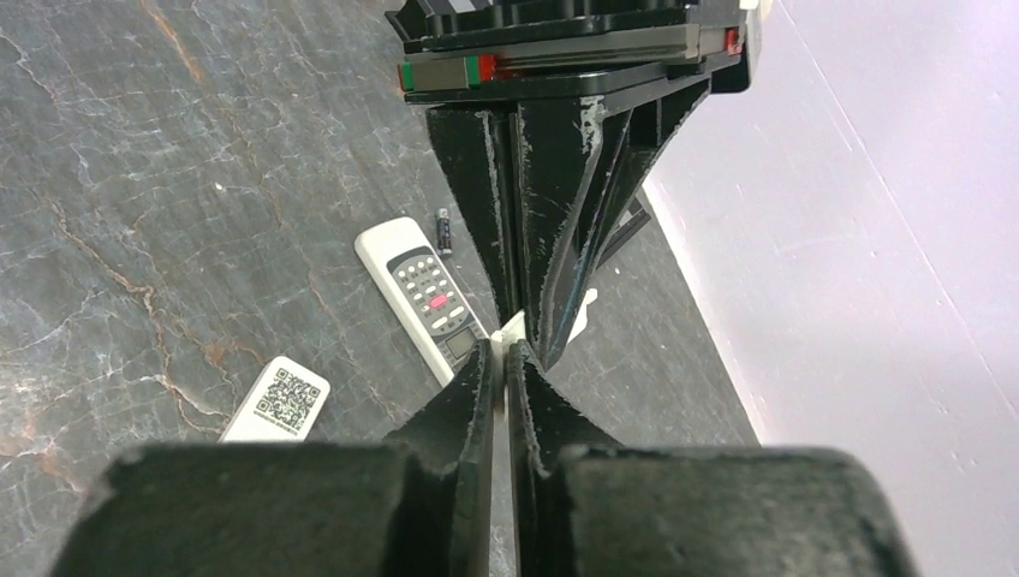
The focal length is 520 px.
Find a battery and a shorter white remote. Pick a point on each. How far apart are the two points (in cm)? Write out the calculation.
Battery: at (444, 235), depth ≈ 41.8 cm
Shorter white remote: at (278, 414), depth ≈ 26.6 cm
Difference in the image plane ≈ 12.7 cm
Depth difference = 41.8 − 26.6 = 15.2 cm
Distance = √(difference in the image plane² + depth difference²) = √(12.7² + 15.2²) = 19.8 cm
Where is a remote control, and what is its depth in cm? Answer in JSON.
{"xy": [394, 249], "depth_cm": 36.5}
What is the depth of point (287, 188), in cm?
34.8
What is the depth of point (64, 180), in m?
0.265
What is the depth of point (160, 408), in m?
0.252
